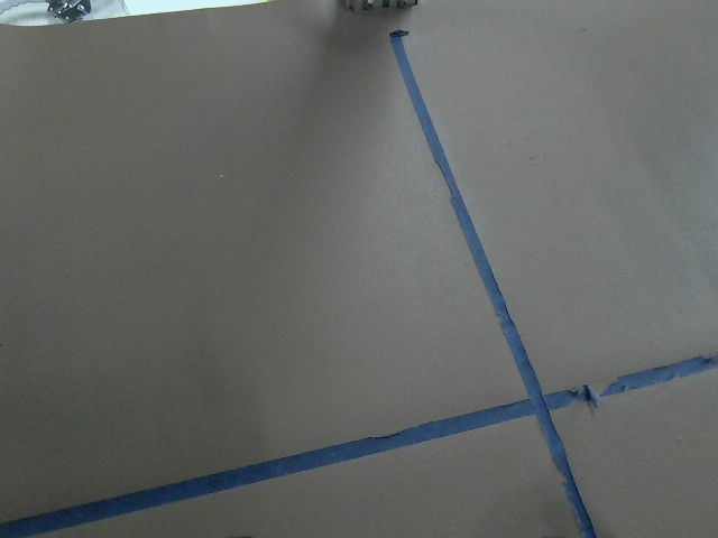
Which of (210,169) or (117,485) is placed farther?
(210,169)

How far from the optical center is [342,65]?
1.476ft

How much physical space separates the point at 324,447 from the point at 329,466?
0.036 feet

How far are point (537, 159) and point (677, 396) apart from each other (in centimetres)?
20.1

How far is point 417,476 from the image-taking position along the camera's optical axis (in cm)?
30.9

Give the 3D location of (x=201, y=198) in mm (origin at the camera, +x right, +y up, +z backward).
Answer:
(-116, 53, -381)

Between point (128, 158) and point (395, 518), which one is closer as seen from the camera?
point (395, 518)

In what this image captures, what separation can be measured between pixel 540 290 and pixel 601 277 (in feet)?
0.161

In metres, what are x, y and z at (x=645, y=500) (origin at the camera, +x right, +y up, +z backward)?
(0.172, -0.137, -0.312)

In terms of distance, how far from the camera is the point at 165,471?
0.984 ft

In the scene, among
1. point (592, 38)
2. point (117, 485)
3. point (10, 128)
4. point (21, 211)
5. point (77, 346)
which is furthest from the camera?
point (592, 38)

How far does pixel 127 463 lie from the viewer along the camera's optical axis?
0.985ft

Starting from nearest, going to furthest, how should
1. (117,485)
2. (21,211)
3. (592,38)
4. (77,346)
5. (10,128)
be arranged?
(117,485) < (77,346) < (21,211) < (10,128) < (592,38)

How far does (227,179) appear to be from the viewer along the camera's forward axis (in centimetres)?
39.0

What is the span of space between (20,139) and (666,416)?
497 millimetres

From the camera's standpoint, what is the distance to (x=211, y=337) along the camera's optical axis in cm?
33.6

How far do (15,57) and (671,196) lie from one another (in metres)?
0.544

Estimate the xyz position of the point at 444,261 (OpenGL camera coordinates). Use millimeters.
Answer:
(61, 7, -374)

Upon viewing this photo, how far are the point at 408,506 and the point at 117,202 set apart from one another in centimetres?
28.4

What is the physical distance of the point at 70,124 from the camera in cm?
40.1

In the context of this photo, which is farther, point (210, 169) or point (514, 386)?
point (210, 169)

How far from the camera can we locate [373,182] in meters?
0.399

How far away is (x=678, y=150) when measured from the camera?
1.434 feet
